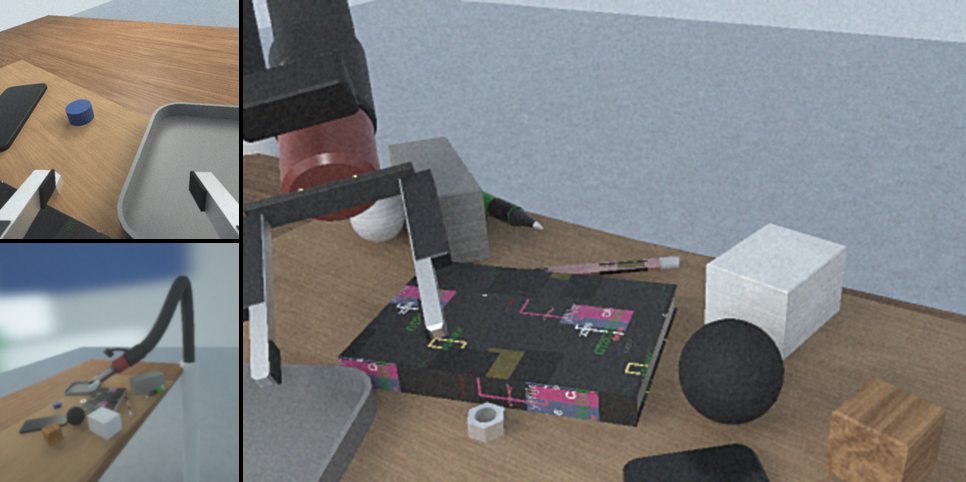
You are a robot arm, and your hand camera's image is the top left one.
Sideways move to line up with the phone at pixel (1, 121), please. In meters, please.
0.148 m to the left
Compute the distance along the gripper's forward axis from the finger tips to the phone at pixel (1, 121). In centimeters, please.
14.1 cm
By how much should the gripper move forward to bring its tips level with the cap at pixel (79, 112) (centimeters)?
11.6 cm
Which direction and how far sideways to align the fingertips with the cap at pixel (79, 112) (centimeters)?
4.6 cm to the left
